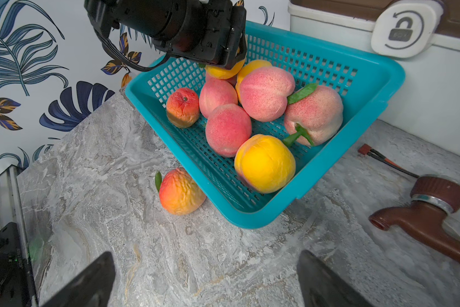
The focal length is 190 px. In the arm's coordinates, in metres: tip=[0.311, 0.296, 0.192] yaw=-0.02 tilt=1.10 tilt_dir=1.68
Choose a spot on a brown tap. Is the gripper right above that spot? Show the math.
Brown tap: pixel (424, 214)
Spot straight below the gripper: (243, 284)
Error right in the picture ≈ 0.205 m
Error up in the picture ≈ 0.057 m
Picture right, in the arm's axes = (cos(yaw), sin(yaw)) = (cos(-0.02), sin(-0.02)) = (1.000, -0.020)
Picture up, in the arm's axes = (-sin(yaw), cos(yaw)) = (0.020, 1.000)
Move = error right × picture right + error up × picture up = 0.205 × (1.000, -0.020) + 0.057 × (0.020, 1.000) = (0.206, 0.053) m
Goal = tip + move = (0.311, 0.296) + (0.206, 0.053) = (0.517, 0.349) m
Distance to move = √(0.206² + 0.053²) = 0.213 m
Lined up (within 0.02 m)? 0.213 ≥ 0.02, so no
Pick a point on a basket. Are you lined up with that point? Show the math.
Basket: pixel (381, 68)
Spot straight below the gripper: (243, 284)
Error right in the picture ≈ 0.193 m
Error up in the picture ≈ 0.194 m
Picture right, in the arm's axes = (cos(yaw), sin(yaw)) = (cos(-0.02), sin(-0.02)) = (1.000, -0.020)
Picture up, in the arm's axes = (-sin(yaw), cos(yaw)) = (0.020, 1.000)
Move = error right × picture right + error up × picture up = 0.193 × (1.000, -0.020) + 0.194 × (0.020, 1.000) = (0.197, 0.190) m
Goal = tip + move = (0.311, 0.296) + (0.197, 0.190) = (0.508, 0.486) m
Distance to move = √(0.197² + 0.190²) = 0.274 m
Lined up (within 0.02 m)? 0.274 ≥ 0.02, so no
